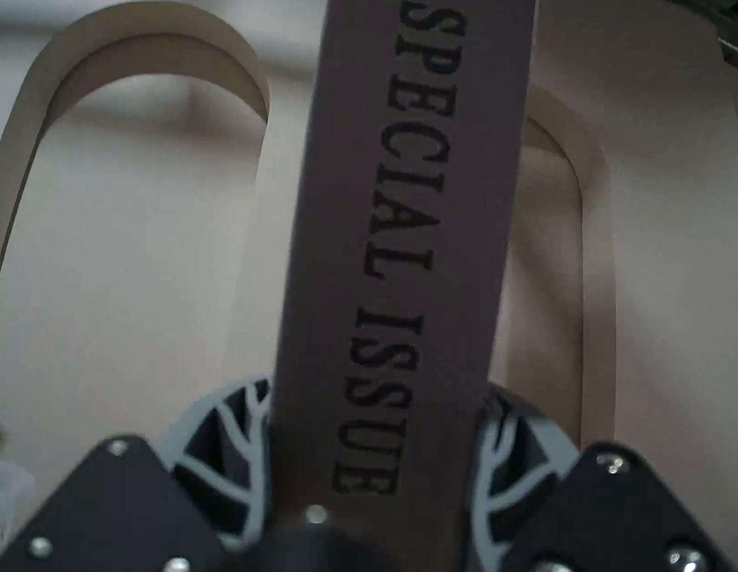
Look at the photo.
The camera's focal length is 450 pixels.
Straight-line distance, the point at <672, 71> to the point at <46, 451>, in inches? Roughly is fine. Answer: 114 in.
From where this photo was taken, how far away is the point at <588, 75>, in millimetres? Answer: 1682 mm.
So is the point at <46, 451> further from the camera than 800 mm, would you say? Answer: Yes.
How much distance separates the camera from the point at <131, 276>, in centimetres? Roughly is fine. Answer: 137 cm.
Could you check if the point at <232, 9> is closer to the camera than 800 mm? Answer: No.
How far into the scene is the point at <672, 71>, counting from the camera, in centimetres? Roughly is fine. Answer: 182 cm.
